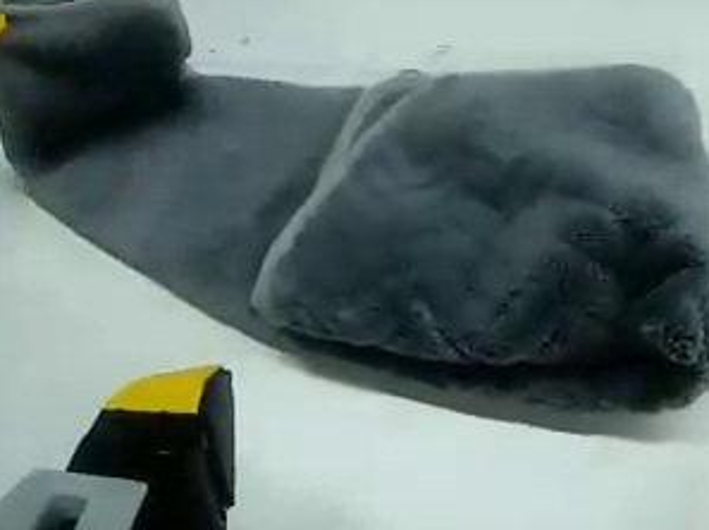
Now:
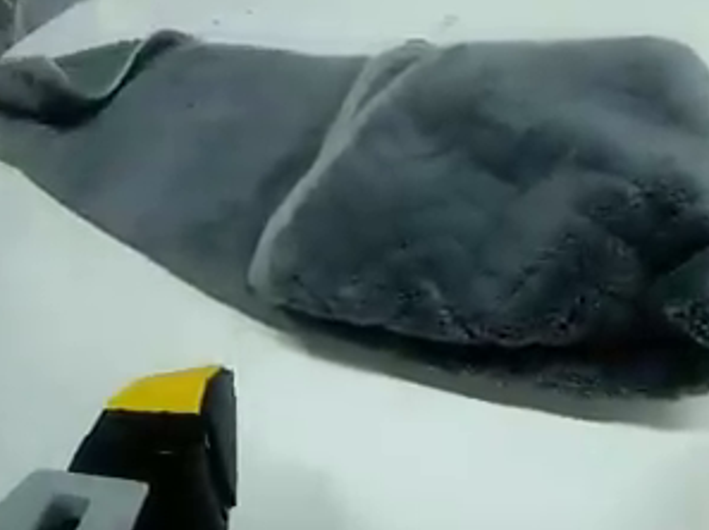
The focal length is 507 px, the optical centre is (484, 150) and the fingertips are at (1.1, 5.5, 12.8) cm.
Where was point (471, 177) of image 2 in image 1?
[461, 205]
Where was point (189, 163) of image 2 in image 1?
[192, 191]
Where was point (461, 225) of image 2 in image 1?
[452, 251]
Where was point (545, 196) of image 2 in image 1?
[529, 224]
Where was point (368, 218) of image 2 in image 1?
[364, 244]
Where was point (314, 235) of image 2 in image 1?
[313, 261]
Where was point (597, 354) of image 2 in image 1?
[580, 370]
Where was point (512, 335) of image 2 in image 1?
[498, 354]
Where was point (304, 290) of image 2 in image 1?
[304, 312]
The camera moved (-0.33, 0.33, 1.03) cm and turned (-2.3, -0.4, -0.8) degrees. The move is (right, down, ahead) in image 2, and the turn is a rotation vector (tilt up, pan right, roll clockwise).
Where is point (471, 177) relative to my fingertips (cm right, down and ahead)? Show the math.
Same point in image 1: (461, 205)
Lens distortion: small
Corrected for the turn = (461, 205) rotated by (2.3, 0.4, 0.8) degrees = (464, 184)
Parallax in x = 464 - 471 = -7 px, too small to triangulate
Estimated depth: about 18.0 cm
Right of the camera = (x - centre x) * depth / focal length = (471 - 484) * 18.0 / 507 = -0.5 cm
Down from the camera = (y - centre y) * depth / focal length = (177 - 150) * 18.0 / 507 = 1.0 cm
Offset = (right, down, depth) - fingertips = (-0.5, 1.0, 18.0) - (1.1, 5.5, 12.8) = (-1.6, -4.5, 5.2) cm
Between the fingers? no
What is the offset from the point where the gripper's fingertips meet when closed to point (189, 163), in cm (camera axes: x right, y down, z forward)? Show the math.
Same point in image 1: (192, 191)
Lens distortion: too large to triangulate
Estimated depth: about 23.7 cm
Right of the camera: about -15.7 cm
Down from the camera: about 0.7 cm
Offset = (right, down, depth) - fingertips = (-15.7, 0.7, 23.7) - (1.1, 5.5, 12.8) = (-16.8, -4.8, 10.9) cm
Between the fingers? no
